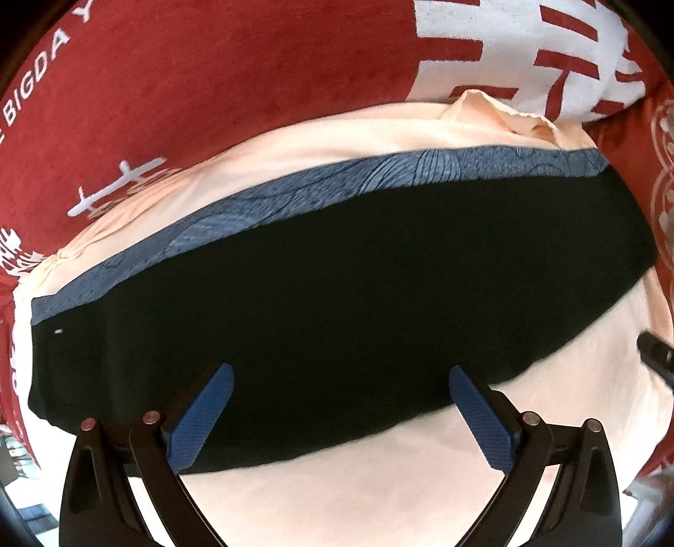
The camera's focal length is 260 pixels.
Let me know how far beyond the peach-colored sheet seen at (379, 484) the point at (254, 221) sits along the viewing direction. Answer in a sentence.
Measured from the camera, the point at (254, 221) sits behind the peach-colored sheet seen at (379, 484) by 43 mm.
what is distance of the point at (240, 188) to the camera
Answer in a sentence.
The range from the camera to the point at (240, 188) is 177 mm.
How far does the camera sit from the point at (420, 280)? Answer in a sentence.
The picture puts the point at (420, 280) at a depth of 133 mm.
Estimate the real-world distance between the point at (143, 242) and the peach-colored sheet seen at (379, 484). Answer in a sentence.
In the real scene, the point at (143, 242) and the peach-colored sheet seen at (379, 484) are separated by 267 mm, point to point.
